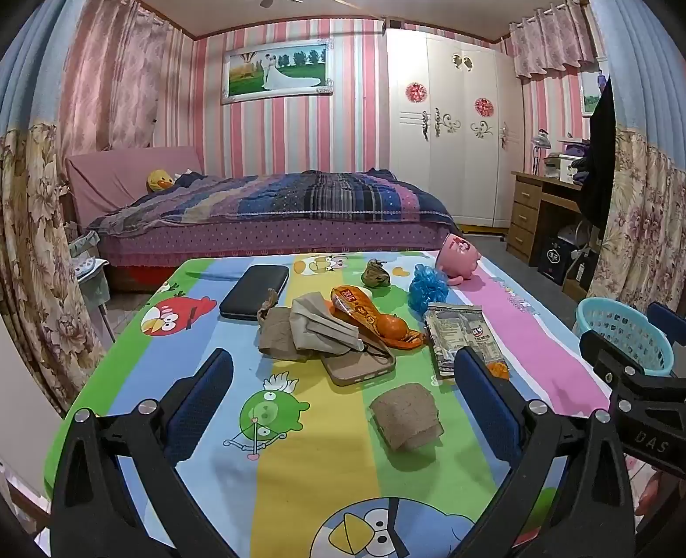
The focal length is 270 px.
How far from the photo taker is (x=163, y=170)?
1.96 m

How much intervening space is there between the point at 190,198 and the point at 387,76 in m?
2.19

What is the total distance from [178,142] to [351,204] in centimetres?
262.3

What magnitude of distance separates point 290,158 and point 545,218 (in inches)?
105.87

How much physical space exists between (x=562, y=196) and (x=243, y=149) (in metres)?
3.26

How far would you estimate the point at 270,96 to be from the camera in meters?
2.53

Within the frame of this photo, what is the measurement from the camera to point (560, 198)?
140.1 cm

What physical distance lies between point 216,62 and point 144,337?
11.769 ft

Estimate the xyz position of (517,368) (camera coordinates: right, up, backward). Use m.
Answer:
(0.214, -0.111, -0.269)

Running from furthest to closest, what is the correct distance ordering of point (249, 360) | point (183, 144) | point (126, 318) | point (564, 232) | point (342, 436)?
1. point (183, 144)
2. point (564, 232)
3. point (126, 318)
4. point (249, 360)
5. point (342, 436)

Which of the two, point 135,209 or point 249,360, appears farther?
point 135,209

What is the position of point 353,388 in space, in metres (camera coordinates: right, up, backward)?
(0.011, -0.113, -0.265)

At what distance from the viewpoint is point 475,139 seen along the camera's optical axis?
2257mm

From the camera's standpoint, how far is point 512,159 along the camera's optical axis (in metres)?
2.31

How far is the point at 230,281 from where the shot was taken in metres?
0.48

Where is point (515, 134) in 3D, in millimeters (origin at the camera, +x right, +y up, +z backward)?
(1894, 1565, -2204)

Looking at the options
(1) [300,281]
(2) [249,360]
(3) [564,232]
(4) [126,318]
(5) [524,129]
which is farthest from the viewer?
(5) [524,129]

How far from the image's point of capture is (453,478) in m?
0.16

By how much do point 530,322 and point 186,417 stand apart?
0.45 m

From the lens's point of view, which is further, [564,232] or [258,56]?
[258,56]

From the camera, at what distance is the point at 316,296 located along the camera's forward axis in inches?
12.99

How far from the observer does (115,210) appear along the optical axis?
1366 mm

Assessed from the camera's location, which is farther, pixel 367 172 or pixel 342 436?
pixel 367 172
